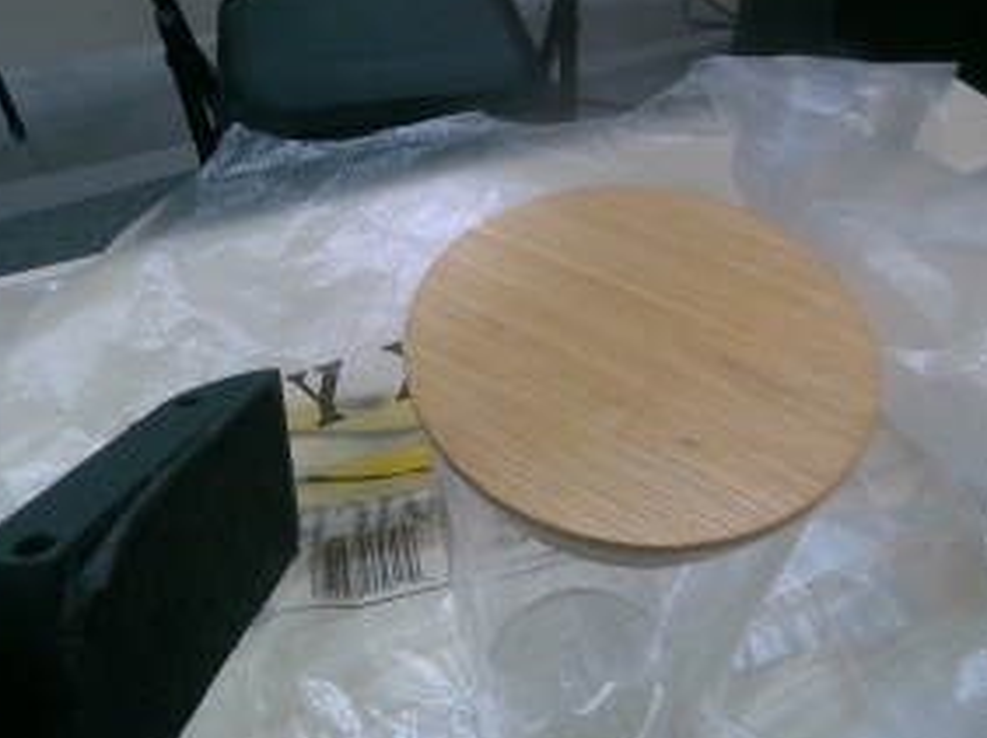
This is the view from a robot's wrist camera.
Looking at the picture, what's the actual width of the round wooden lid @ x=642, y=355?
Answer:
~6.6 centimetres.
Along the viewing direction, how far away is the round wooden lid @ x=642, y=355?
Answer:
~10.7 centimetres.
